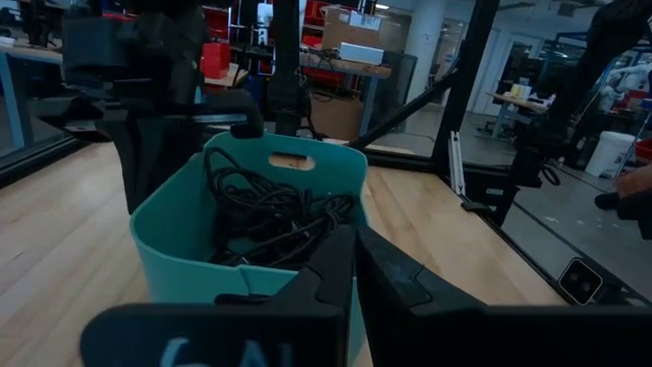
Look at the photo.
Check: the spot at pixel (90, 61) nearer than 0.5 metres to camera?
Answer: yes
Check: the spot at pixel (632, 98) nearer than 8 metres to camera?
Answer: yes
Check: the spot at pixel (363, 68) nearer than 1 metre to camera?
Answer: no
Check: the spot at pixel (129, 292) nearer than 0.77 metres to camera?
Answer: yes
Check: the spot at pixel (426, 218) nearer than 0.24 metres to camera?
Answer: no
